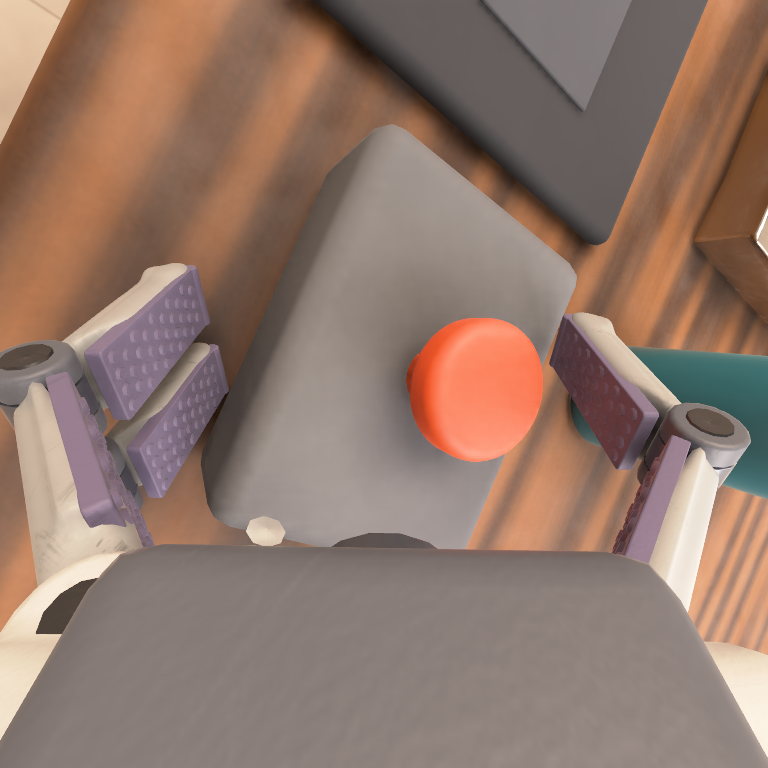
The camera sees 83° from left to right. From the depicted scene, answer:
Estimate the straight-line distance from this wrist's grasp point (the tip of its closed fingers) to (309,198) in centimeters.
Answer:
6.5

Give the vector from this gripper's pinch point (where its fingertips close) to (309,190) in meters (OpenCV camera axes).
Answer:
(-0.027, -0.057, 0.022)

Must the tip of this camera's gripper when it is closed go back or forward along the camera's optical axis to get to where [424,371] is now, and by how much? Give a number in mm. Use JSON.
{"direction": "back", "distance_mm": 33}

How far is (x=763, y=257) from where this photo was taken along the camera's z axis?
23.7 centimetres

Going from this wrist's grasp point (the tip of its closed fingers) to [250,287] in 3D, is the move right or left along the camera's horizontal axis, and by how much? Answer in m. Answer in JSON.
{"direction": "left", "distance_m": 0.047}

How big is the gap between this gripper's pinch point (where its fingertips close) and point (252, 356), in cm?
4.2

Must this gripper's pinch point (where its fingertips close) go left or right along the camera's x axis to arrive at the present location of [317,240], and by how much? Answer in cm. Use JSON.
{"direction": "left", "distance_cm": 1.9}

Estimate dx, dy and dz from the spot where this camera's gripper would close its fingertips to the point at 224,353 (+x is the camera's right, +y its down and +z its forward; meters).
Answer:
(-0.056, 0.002, 0.018)

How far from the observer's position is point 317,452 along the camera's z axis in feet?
0.384

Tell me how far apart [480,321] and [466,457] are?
3.3 cm

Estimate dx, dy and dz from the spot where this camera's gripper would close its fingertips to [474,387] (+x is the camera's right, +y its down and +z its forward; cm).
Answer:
(2.1, 1.3, -3.2)

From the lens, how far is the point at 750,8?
0.805 ft

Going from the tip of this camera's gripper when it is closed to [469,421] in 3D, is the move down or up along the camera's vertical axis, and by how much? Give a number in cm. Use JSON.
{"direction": "down", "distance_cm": 2.1}

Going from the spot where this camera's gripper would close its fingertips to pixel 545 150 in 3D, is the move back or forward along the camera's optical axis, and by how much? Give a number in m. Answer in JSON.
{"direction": "forward", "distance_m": 0.050}

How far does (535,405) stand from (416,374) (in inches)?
1.30

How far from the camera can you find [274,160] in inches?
5.82

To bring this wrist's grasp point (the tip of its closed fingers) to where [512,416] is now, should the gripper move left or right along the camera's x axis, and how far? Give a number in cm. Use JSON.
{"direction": "right", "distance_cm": 3.2}

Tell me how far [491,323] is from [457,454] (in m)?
0.032

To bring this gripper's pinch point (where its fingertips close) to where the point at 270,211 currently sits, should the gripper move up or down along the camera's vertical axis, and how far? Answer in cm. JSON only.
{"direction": "up", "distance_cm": 4.8}

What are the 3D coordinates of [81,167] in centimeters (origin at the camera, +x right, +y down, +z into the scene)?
(-8.8, -6.3, 12.5)
